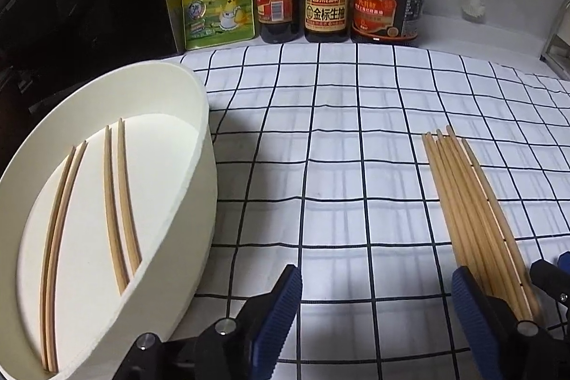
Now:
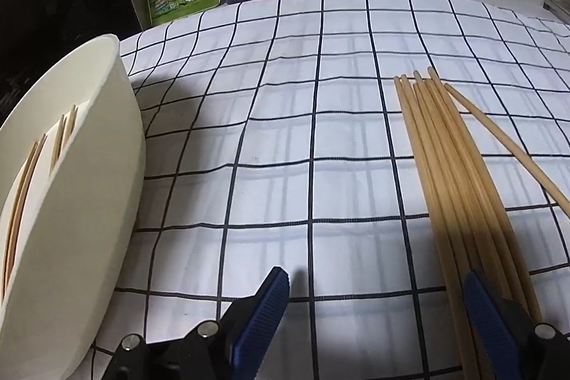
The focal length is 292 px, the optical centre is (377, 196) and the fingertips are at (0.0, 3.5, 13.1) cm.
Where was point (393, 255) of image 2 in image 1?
[428, 270]
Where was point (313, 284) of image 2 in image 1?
[373, 290]
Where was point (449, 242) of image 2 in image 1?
[466, 263]
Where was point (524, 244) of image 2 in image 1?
[518, 265]
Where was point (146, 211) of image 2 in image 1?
[219, 229]
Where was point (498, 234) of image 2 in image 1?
[499, 258]
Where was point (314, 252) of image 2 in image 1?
[373, 268]
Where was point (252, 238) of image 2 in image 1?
[323, 256]
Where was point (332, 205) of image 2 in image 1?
[384, 234]
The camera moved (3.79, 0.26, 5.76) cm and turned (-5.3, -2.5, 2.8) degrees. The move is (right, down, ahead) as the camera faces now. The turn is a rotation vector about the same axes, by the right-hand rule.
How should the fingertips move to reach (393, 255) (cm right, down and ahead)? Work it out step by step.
Match in image 1: (428, 270)
Lens distortion: small
Corrected for the turn = (428, 270) rotated by (5.3, 2.5, -2.8) degrees = (443, 240)
Parallax in x = 443 - 393 = 50 px
Pixels from centre = 443 - 377 = 66 px
Depth = (focal length * move right - pixels from centre * move ahead) / parallax = (292 * 3.79 - 66 * 5.76) / 50 = (1106.68 - 380.16) / 50 = 726.52 / 50 = 14.5 cm
Right of the camera = (x - centre x) * depth / focal length = (393 - 377) * 14.5 / 292 = 0.8 cm
Down from the camera = (y - centre y) * depth / focal length = (255 - 196) * 14.5 / 292 = 2.9 cm
From the fingertips = (right, down, depth) - fingertips = (0.8, 2.9, 14.5) - (0.0, 3.5, 13.1) = (0.8, -0.6, 1.4) cm
Would closing now pinch that exact spot? no
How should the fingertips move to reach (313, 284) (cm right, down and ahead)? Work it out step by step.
Match in image 1: (373, 290)
Lens distortion: small
Corrected for the turn = (373, 290) rotated by (5.3, 2.5, -2.8) degrees = (390, 261)
Parallax in x = 390 - 313 = 77 px
Pixels from centre = 390 - 377 = 13 px
Depth = (focal length * move right - pixels from centre * move ahead) / parallax = (292 * 3.79 - 13 * 5.76) / 77 = (1106.68 - 74.88) / 77 = 1031.8 / 77 = 13.4 cm
Right of the camera ~ -3.1 cm
Down from the camera ~ 4.2 cm
From the fingertips = (right, down, depth) - fingertips = (-3.1, 4.2, 13.4) - (0.0, 3.5, 13.1) = (-3.1, 0.7, 0.3) cm
Would closing now pinch that exact spot? maybe
